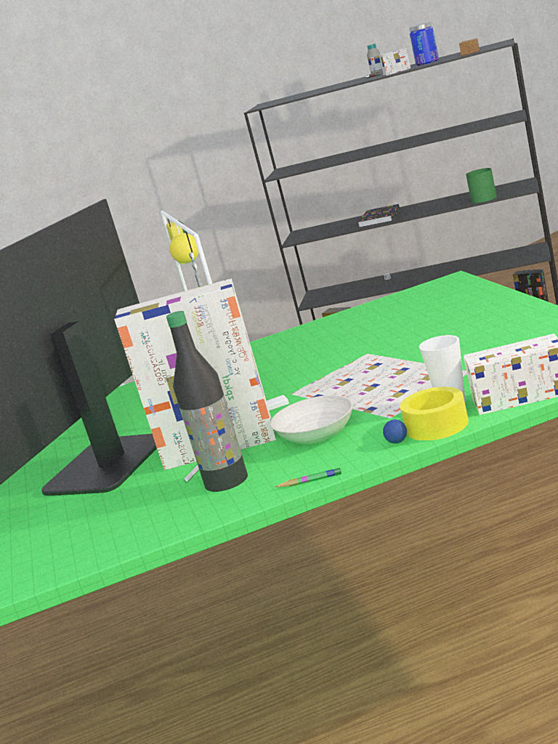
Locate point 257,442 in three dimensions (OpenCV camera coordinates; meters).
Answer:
(-0.038, 0.127, 1.754)

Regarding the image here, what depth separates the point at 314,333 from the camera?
2.284 metres

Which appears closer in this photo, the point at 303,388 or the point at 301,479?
the point at 301,479

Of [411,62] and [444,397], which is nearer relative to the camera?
[444,397]

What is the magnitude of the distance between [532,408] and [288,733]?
38.03 inches

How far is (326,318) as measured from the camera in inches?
93.39

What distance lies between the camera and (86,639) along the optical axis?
2678 millimetres

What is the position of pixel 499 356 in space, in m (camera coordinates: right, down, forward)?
(0.364, -0.026, 1.618)

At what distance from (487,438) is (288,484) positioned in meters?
0.332

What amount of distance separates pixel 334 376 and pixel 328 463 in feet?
1.307

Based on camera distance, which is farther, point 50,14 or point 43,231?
point 50,14

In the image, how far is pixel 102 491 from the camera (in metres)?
1.733

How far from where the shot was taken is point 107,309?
1.901 m

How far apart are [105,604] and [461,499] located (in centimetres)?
107.5

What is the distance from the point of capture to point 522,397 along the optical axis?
1.619 m

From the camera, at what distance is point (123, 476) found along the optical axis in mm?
1757

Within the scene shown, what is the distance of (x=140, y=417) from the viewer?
6.743ft
